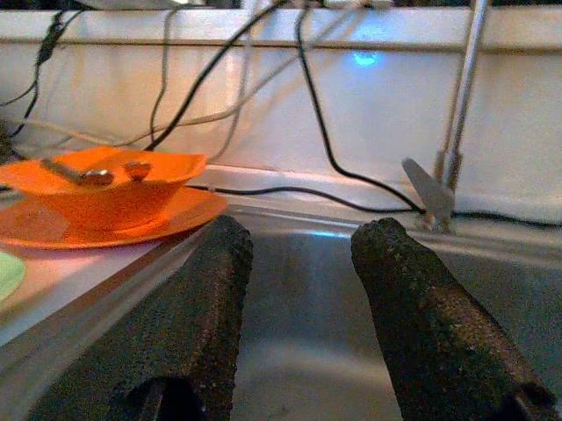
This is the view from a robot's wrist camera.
camera to the orange bowl at 107,190 distance pls
A: 7.3 in B: 11.4 in
-> B
What depth does the camera see pixel 55,198 at?
A: 11.5 in B: 5.3 in
-> A
What is the distance between the camera and the orange plate at 189,210?
A: 15.2 in B: 21.5 in
-> A
For this image, determine the depth of pixel 109,121.
A: 14.5 in B: 29.8 in C: 20.8 in
-> C
Please tell me whether pixel 40,262 or pixel 131,220 is farther from the camera.
A: pixel 131,220 B: pixel 40,262
-> A
